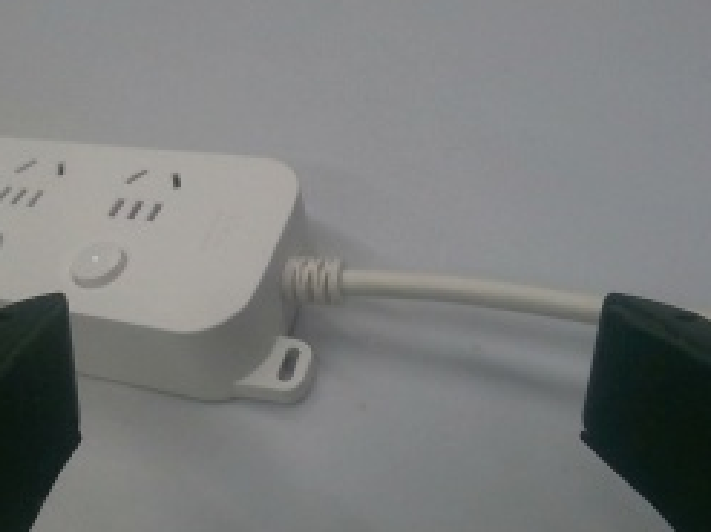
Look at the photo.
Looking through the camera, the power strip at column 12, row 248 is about 0.17 meters away.
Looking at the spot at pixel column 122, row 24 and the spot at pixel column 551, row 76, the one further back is the spot at pixel column 122, row 24.
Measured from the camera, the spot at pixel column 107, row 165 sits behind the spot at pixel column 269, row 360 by 0.03 meters.
